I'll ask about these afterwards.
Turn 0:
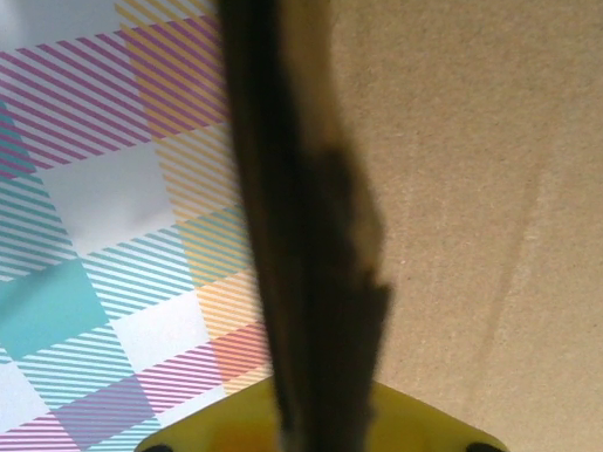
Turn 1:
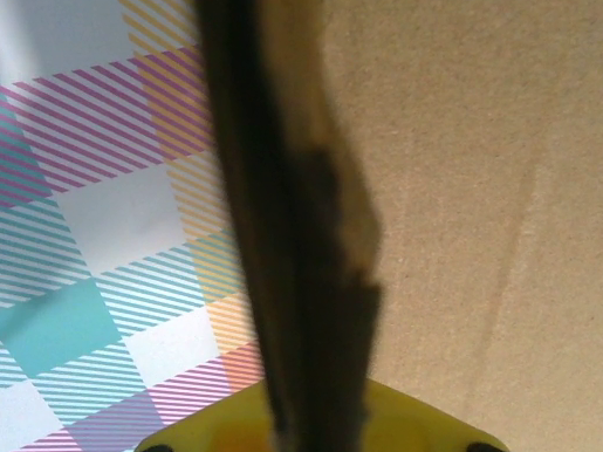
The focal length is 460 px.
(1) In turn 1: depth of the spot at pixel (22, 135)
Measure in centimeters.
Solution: 32.4 centimeters
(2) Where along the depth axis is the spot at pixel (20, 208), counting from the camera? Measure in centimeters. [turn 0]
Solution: 35.6 centimeters
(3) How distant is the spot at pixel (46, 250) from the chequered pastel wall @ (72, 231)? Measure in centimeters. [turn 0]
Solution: 2.6 centimeters
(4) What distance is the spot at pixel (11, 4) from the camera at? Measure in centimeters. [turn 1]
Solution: 28.3 centimeters
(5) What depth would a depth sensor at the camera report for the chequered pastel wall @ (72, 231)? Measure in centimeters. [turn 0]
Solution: 38.6 centimeters
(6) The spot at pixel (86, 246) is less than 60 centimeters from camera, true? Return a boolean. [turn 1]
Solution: true
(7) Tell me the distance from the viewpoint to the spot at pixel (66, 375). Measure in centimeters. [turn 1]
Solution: 45.2 centimeters
